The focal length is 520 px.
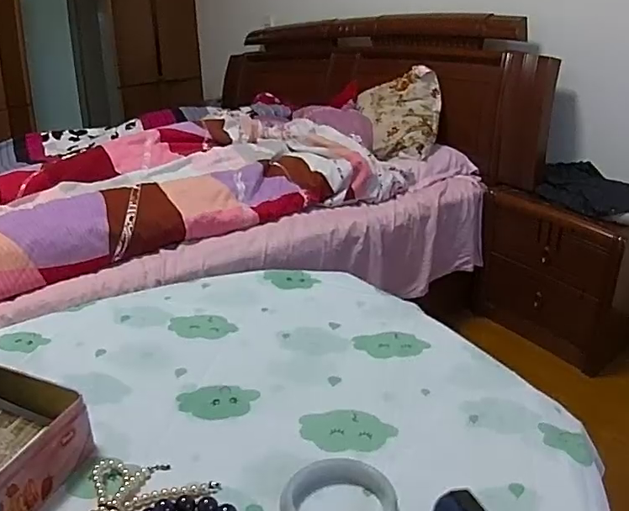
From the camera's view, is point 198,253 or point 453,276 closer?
point 198,253

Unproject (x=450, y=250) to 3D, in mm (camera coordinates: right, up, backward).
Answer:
(434, 28, -1610)

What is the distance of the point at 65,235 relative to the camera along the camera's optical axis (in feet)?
3.24

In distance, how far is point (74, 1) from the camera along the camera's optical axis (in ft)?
11.39

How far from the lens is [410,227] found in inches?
58.14

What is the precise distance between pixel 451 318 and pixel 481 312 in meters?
0.12

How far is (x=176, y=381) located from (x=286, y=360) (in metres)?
0.10

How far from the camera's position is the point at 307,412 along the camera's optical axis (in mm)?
380

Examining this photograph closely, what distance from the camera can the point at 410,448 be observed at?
34.1 cm

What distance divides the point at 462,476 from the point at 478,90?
1688 millimetres

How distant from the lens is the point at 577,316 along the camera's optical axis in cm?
145.2

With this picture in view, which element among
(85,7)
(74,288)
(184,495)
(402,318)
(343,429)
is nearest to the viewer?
(184,495)

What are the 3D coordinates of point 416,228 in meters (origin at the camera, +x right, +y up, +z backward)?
(0.300, 0.085, -1.494)

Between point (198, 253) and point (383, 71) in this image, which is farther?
point (383, 71)

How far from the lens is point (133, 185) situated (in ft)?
3.93

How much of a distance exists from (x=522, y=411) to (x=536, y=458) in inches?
2.09

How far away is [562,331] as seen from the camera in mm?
1510

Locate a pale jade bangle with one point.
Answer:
(339, 507)
